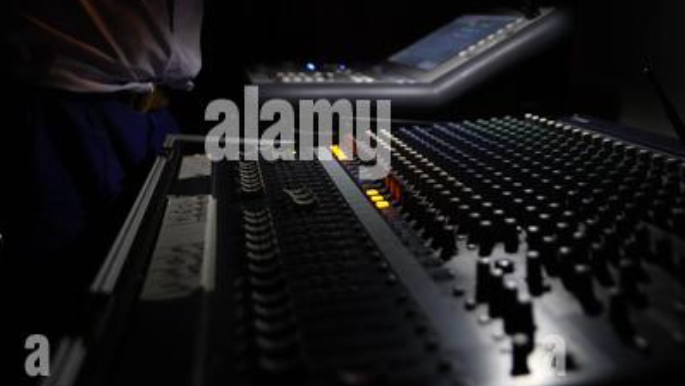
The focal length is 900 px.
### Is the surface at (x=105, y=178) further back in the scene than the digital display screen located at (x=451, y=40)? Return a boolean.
False

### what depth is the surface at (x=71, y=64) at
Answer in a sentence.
The range from the camera to the surface at (x=71, y=64) is 142.7 cm.

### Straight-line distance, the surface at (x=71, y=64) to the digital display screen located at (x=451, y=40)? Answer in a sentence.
The actual distance between the surface at (x=71, y=64) and the digital display screen located at (x=451, y=40) is close to 70.1 cm.

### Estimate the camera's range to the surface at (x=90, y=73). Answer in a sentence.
Seen from the camera, the surface at (x=90, y=73) lies at a depth of 144.9 cm.

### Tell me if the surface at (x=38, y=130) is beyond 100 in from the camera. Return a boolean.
False

